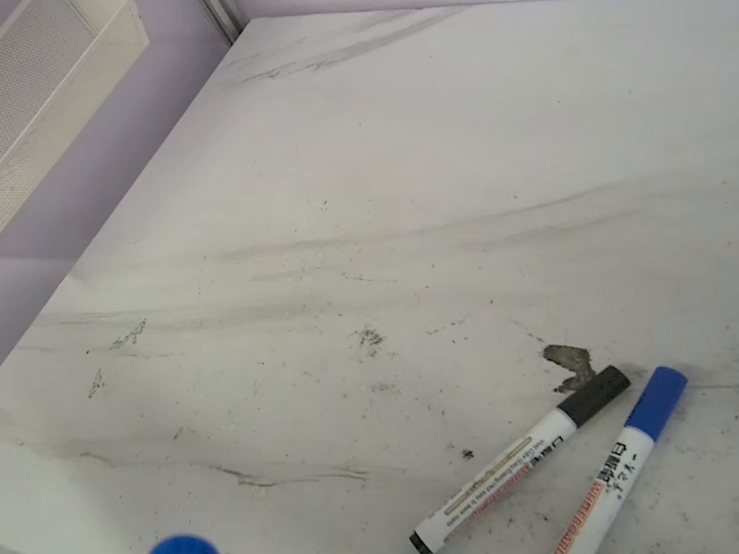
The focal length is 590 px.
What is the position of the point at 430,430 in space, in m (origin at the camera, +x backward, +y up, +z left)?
(-0.390, -0.087, -0.031)

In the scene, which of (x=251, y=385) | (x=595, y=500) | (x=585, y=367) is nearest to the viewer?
(x=595, y=500)

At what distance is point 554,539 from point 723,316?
13.7 cm

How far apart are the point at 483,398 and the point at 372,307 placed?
0.101m

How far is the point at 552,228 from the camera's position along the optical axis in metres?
0.434

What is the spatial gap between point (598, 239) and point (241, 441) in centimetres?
26.3

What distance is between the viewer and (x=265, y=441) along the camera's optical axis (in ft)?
1.400

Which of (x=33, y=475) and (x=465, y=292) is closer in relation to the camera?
(x=465, y=292)

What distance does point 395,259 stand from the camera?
468 mm

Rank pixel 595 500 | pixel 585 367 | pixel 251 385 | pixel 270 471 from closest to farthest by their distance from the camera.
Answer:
pixel 595 500, pixel 585 367, pixel 270 471, pixel 251 385

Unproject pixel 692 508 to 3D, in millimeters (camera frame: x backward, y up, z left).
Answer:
(-332, -98, -137)

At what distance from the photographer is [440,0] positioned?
1.971ft

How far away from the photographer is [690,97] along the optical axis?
1.470 feet

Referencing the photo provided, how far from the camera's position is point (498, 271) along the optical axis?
0.432 metres

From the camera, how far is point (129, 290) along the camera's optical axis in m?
0.578

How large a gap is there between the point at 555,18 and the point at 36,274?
593 mm

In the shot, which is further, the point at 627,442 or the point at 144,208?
the point at 144,208

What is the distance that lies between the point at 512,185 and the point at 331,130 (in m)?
0.187

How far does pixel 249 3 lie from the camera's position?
75.4 cm

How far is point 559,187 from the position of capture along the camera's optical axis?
0.450m

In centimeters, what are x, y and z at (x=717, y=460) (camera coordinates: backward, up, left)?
(-33.9, -7.9, -15.0)

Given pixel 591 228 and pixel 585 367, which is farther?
pixel 591 228

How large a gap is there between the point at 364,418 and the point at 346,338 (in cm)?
6.1
